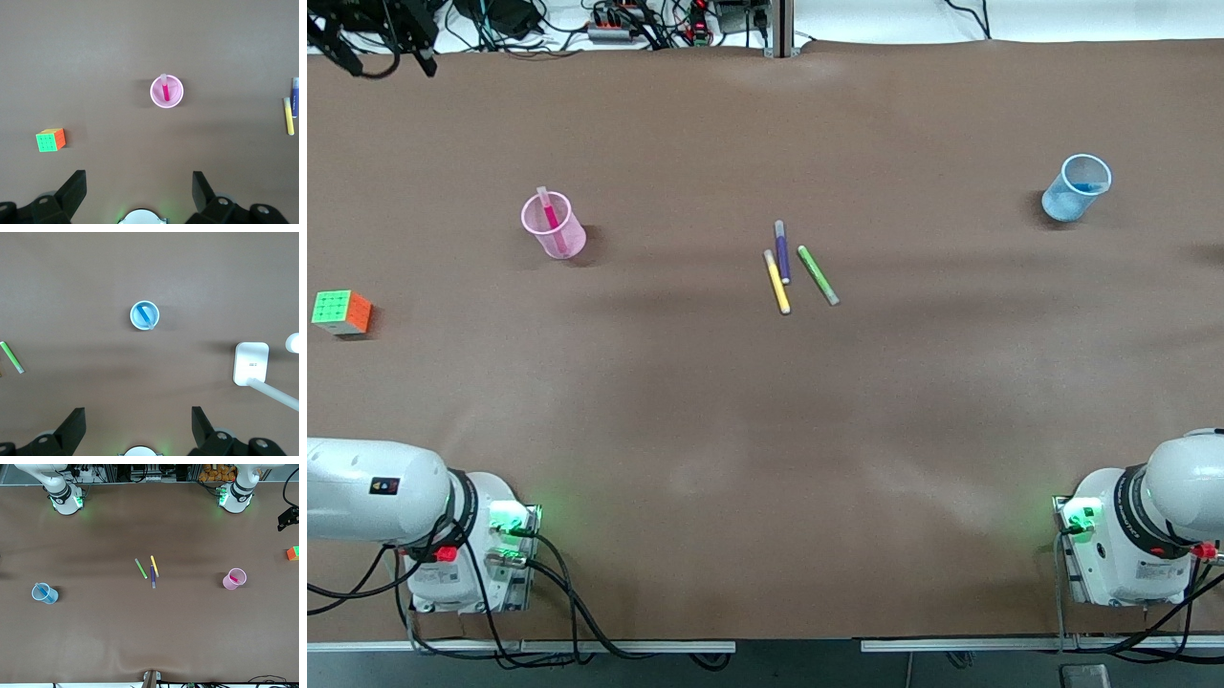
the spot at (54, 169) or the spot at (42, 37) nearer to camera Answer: the spot at (42, 37)
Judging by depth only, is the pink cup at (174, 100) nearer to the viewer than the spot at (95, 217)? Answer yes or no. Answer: yes
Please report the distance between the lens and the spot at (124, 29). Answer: approximately 550 millimetres
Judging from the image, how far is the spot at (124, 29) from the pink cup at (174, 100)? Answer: approximately 261 millimetres
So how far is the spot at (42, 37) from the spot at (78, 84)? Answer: approximately 178 millimetres
